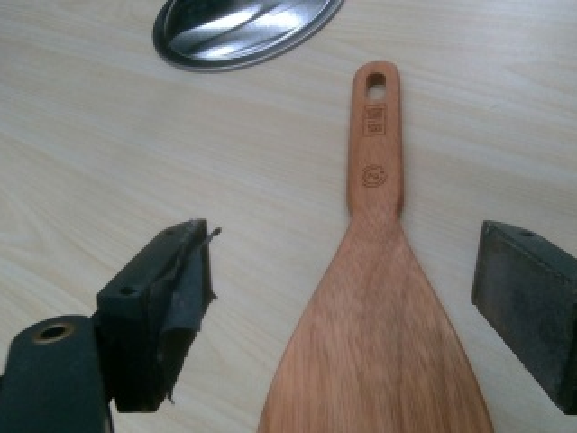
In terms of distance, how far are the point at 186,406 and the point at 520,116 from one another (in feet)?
0.621

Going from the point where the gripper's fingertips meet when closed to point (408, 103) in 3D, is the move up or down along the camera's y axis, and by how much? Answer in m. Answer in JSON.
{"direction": "up", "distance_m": 0.064}

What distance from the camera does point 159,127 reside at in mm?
239

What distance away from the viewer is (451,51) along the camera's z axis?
20.7 centimetres

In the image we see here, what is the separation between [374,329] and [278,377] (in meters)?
0.038

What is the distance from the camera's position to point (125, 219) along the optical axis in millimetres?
208

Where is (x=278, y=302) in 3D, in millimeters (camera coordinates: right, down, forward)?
(-4, 35, 161)

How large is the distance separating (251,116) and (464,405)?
17.3 centimetres

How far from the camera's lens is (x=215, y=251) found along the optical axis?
18.3 centimetres

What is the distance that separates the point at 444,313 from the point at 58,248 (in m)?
0.192

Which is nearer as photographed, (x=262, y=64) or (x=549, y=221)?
(x=549, y=221)

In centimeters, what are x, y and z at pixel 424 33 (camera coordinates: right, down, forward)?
(7.8, -10.5, 22.0)

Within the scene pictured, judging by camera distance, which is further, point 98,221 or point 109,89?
point 109,89

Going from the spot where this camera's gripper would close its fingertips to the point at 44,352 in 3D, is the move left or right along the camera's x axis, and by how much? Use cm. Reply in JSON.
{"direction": "left", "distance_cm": 5.0}

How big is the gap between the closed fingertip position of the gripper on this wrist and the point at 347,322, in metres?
0.043

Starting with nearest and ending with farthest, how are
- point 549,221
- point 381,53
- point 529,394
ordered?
1. point 529,394
2. point 549,221
3. point 381,53

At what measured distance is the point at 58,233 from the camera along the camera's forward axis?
0.710ft

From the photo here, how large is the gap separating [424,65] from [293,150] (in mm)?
85

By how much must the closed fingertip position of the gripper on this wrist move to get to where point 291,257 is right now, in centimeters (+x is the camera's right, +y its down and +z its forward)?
(-1.3, 1.1, 5.9)

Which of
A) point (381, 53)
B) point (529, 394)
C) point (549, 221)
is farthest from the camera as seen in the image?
point (381, 53)

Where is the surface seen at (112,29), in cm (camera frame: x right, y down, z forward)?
(-13.9, -14.8, 31.5)

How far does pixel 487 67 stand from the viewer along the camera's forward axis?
0.195m

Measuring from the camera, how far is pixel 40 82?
30.3 centimetres

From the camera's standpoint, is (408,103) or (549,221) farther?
(408,103)

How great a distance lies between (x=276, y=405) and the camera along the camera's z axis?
13.3cm

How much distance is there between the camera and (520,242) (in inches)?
3.21

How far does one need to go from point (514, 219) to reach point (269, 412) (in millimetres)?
118
